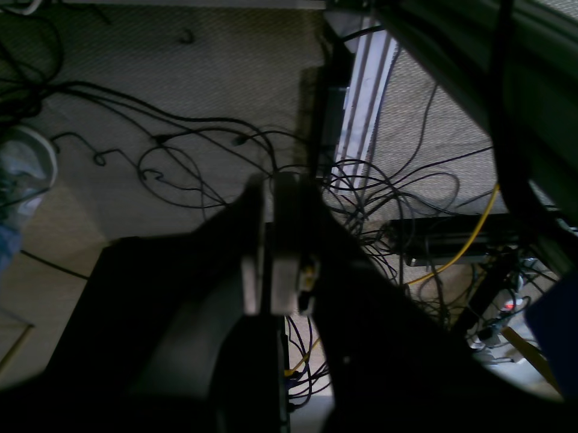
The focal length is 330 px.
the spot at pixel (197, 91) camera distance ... 0.569 m
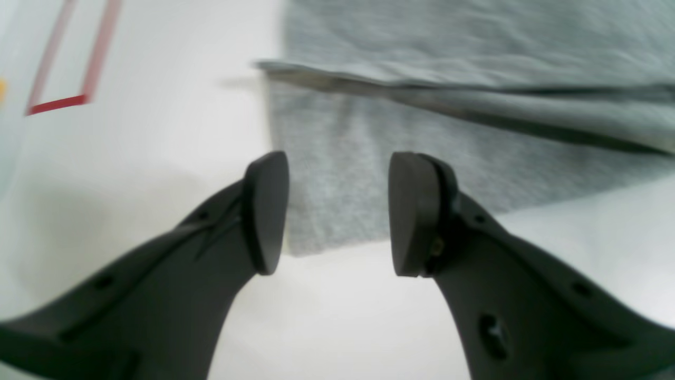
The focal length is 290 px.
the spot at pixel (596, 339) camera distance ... 0.047 m
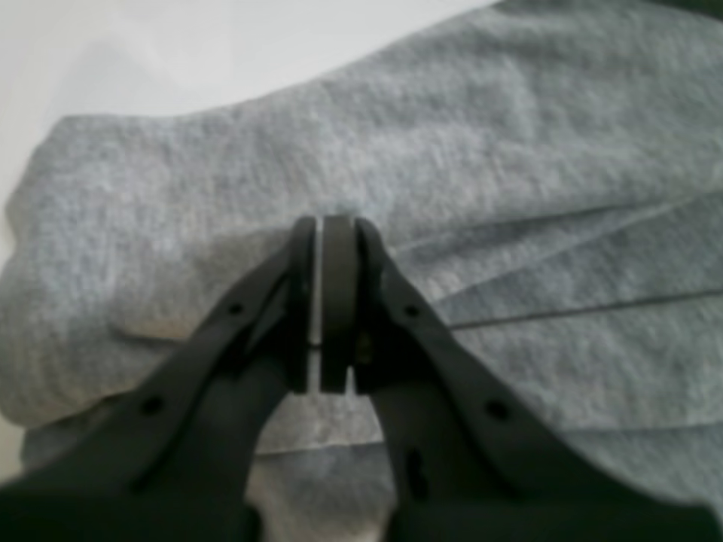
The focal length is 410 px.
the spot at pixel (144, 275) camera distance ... 0.137 m
